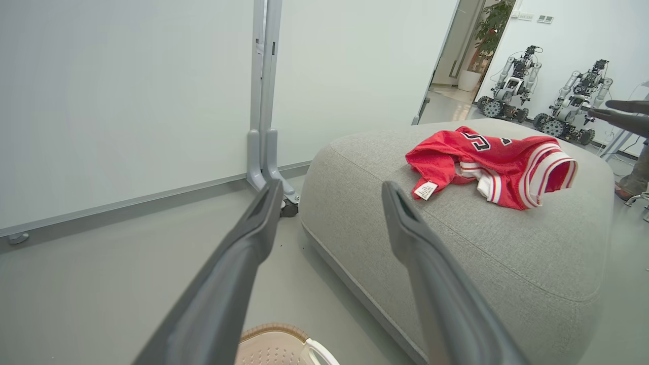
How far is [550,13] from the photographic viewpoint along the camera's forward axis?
2.971m

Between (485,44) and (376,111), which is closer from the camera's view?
(376,111)

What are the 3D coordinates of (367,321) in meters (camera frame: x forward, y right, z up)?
(0.557, 0.097, -0.337)

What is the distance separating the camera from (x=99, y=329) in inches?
17.47

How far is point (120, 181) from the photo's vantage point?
2.002 feet

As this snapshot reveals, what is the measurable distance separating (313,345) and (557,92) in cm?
421.3

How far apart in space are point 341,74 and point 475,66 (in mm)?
4753

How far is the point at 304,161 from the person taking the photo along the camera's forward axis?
40.06 inches

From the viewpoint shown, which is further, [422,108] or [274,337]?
[422,108]

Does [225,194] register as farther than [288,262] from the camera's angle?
Yes

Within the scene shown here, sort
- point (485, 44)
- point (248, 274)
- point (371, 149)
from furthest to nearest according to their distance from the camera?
point (485, 44), point (371, 149), point (248, 274)

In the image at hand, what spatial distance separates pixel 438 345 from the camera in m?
0.058

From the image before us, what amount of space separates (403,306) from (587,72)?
402.0 cm

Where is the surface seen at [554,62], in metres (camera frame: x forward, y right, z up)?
(3.012, 2.925, 1.417)

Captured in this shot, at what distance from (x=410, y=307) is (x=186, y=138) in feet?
2.185

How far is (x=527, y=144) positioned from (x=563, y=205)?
15.1 cm

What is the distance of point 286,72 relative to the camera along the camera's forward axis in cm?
77.5

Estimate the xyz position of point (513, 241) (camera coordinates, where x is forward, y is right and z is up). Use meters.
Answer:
(0.342, 0.267, -0.095)

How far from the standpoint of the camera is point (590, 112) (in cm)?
267.1

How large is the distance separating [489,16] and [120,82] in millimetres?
5390

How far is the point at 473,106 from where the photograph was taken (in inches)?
148.32

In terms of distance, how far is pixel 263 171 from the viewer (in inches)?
34.61

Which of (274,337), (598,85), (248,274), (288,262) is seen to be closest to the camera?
(248,274)
